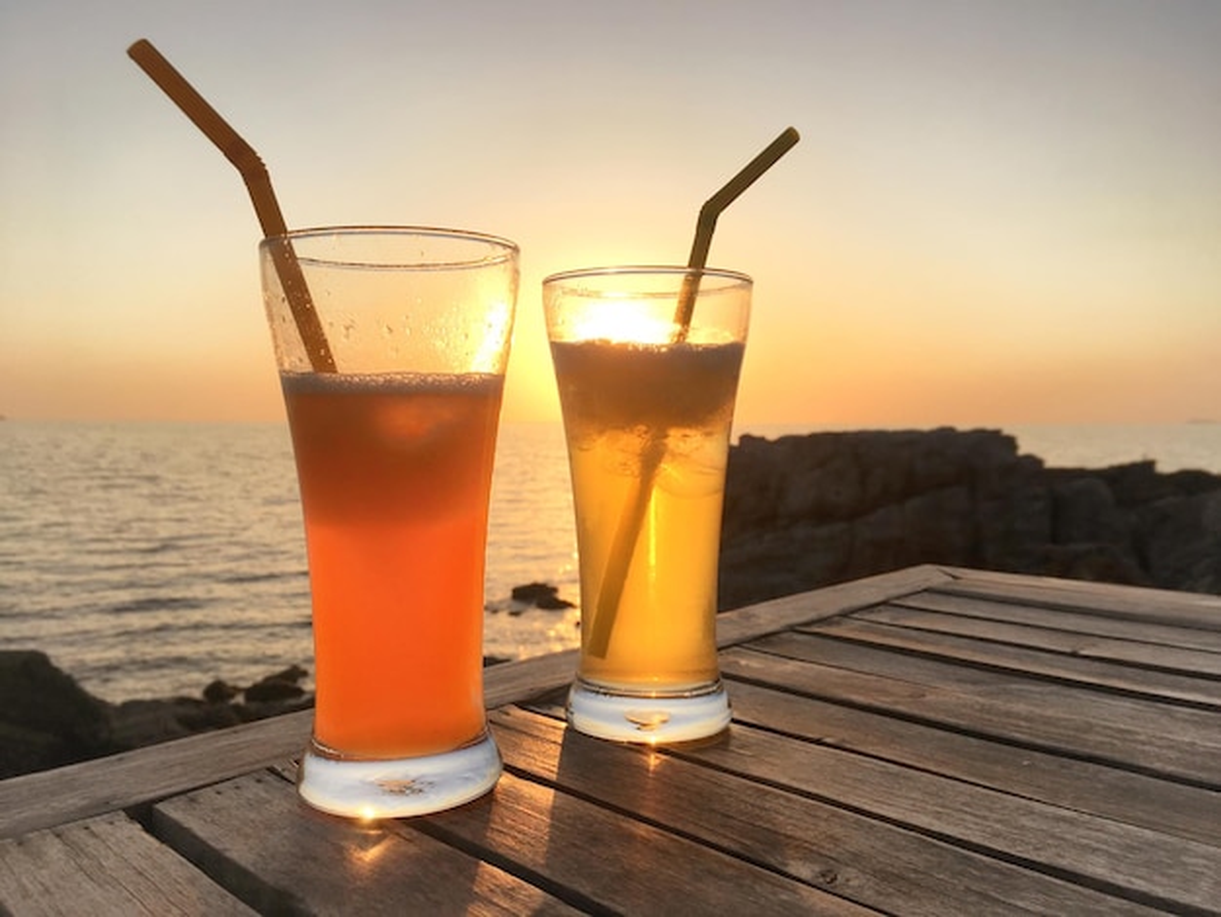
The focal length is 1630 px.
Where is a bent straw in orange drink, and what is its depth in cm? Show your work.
Pixel: (252, 184)
Endpoints: (147, 39), (334, 367)
Size in the image = sqrt((334 - 147)^2 + (367 - 39)^2) = 378 px
True size: about 11.6 cm
Distance from the camera = focal length * true size / size in the image = 1630 * 11.6 / 378 = 50.0 cm
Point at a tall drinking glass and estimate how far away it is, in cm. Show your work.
Pixel: (394, 504)
Endpoints: (394, 229), (400, 814)
Size in the image = sqrt((400 - 394)^2 + (814 - 229)^2) = 585 px
True size: about 18.0 cm
Distance from the camera = focal length * true size / size in the image = 1630 * 18.0 / 585 = 50.2 cm
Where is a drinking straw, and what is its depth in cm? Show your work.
Pixel: (658, 443)
Endpoints: (591, 654), (783, 131)
Size in the image = sqrt((783 - 591)^2 + (654 - 131)^2) = 557 px
True size: about 19.7 cm
Distance from the camera = focal length * true size / size in the image = 1630 * 19.7 / 557 = 57.6 cm
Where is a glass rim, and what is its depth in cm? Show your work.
Pixel: (396, 231)
Endpoints: (260, 242), (519, 250)
Size in the image = sqrt((519 - 260)^2 + (250 - 242)^2) = 259 px
True size: about 8.1 cm
Distance from the camera = focal length * true size / size in the image = 1630 * 8.1 / 259 = 51.0 cm
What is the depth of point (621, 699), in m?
0.562
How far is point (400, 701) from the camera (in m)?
0.505
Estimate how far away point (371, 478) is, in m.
0.499
